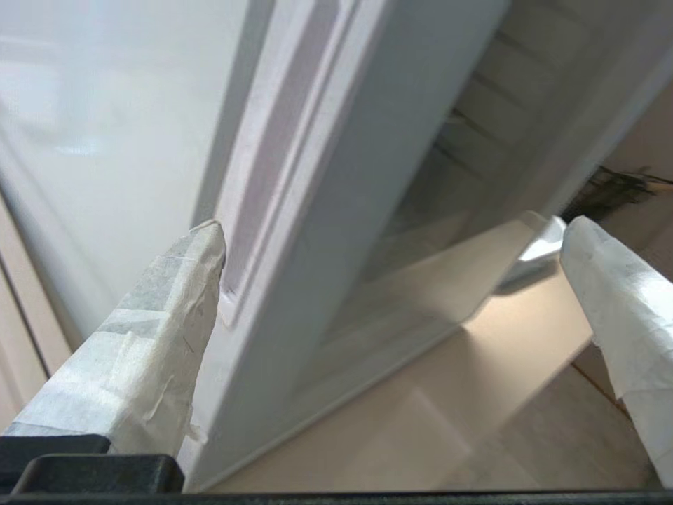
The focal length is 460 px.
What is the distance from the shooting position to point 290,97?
5.00 inches

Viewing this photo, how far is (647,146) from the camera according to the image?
163.1cm

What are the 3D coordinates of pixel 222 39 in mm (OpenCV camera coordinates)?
(-34, -64, 140)

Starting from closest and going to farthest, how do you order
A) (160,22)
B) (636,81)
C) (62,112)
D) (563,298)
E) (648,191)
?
(160,22), (62,112), (636,81), (563,298), (648,191)

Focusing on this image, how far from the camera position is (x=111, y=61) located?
20.1 centimetres

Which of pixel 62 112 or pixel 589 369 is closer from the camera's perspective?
pixel 62 112

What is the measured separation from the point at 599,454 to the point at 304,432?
188.7 centimetres

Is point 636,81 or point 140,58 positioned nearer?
point 140,58

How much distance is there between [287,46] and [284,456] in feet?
1.006

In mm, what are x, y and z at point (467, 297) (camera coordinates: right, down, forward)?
(136, 46, 469)

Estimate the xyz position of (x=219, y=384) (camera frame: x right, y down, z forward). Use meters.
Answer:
(-0.051, 0.058, 0.205)

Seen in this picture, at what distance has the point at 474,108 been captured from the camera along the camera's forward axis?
0.423 meters

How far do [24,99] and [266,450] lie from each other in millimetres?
287

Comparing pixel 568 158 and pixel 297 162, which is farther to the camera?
pixel 568 158

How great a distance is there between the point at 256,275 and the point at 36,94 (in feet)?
0.718

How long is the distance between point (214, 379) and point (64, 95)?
174 millimetres

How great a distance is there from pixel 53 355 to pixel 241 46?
27.8cm

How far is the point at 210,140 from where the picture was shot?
15.2 centimetres

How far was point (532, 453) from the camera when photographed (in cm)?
162.8

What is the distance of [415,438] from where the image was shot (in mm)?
403

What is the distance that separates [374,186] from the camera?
16.3 cm

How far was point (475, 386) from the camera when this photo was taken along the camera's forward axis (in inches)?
19.05

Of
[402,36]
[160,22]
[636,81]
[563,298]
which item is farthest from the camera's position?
[563,298]
